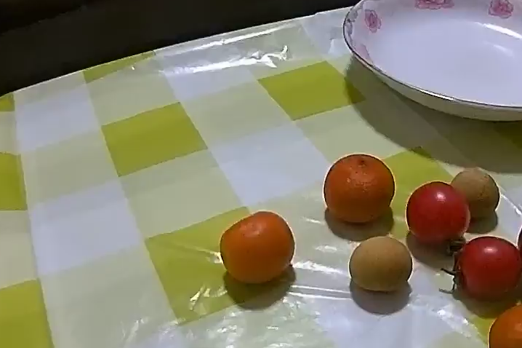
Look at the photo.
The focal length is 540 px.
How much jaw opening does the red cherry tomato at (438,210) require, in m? My estimate is 0.030 m.
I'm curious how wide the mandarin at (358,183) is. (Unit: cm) 3.4 cm
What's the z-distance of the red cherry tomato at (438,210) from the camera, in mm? It's 243 mm away.
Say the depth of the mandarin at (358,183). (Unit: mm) That's 254 mm.
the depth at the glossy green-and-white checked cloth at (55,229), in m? 0.270 m, roughly.
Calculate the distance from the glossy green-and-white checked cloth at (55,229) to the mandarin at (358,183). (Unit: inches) Estimated: 6.3 in.
